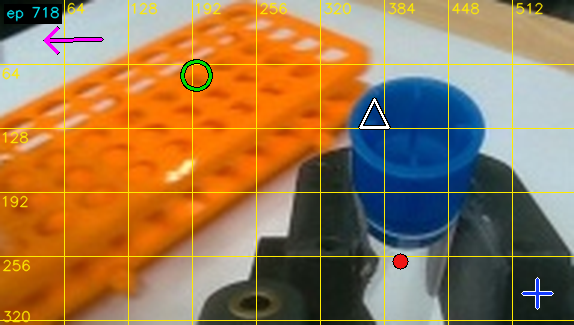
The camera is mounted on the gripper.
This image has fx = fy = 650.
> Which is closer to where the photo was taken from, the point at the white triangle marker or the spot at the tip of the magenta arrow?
point at the white triangle marker
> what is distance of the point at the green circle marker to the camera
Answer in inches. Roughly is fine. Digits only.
15
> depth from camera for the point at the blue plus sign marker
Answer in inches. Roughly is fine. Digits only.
3
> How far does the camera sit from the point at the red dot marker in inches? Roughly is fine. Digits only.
3
